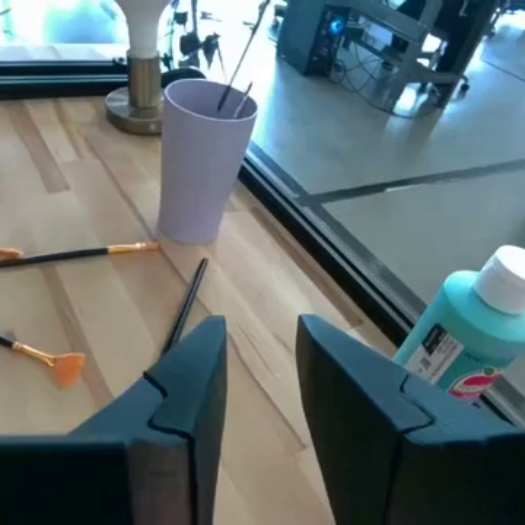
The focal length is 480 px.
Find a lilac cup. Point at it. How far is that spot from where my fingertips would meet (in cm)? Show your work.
Where the fingertips would meet: at (272, 338), depth ~ 10.9 cm
Lilac cup: at (204, 137), depth ~ 36.5 cm
Forward = object depth - fingertip depth = 36.5 - 10.9 = 25.6 cm
Right of the fingertips ~ -2.7 cm
Down from the fingertips ~ -11.0 cm
Total distance = sqrt(forward**2 + right**2 + down**2) = sqrt(25.6**2 + (-2.7)**2 + (-11.0)**2) = 28.0 cm
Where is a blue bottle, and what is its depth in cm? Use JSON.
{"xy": [477, 328], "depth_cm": 23.0}
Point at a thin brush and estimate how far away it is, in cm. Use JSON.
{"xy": [64, 363], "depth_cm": 31.8}
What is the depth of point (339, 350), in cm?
8.4
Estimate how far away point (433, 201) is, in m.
2.392
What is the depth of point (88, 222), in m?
0.436
